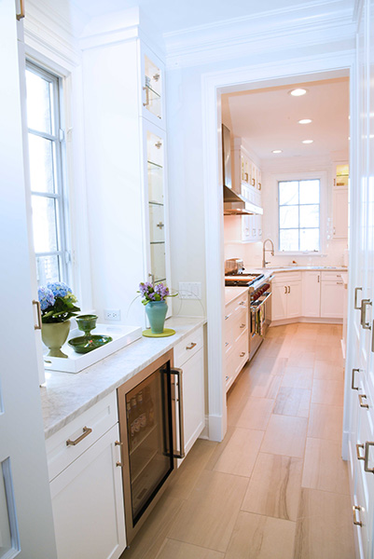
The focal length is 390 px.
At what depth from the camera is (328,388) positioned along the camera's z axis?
3.78m

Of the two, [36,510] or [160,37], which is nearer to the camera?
[36,510]

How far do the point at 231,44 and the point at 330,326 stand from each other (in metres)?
4.84

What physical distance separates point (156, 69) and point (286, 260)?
16.3ft

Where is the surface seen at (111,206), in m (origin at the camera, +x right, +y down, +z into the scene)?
(-0.48, -0.46, 2.49)

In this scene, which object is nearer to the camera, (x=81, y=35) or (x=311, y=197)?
(x=81, y=35)

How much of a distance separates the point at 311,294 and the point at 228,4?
494cm

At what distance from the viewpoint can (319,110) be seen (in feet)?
13.7

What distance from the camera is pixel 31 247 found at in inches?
56.3

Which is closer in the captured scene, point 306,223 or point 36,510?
point 36,510

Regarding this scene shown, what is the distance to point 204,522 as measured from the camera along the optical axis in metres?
2.04

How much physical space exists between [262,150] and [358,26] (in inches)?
161

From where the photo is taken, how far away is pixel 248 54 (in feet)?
8.18

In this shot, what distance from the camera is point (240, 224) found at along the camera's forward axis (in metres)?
5.75

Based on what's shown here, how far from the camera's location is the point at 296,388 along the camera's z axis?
12.5 ft

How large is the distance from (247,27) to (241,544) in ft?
9.46

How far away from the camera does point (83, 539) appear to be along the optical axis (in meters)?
1.42

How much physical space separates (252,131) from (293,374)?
9.90 ft

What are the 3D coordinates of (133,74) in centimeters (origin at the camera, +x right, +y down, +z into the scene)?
(-32, -123, 236)

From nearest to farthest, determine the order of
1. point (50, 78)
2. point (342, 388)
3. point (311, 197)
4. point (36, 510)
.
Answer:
point (36, 510) < point (50, 78) < point (342, 388) < point (311, 197)

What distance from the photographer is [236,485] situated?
2.34 metres

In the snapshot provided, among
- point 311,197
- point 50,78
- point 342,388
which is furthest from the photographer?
point 311,197

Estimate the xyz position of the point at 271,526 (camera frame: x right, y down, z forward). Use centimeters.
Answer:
(43, 126, 200)
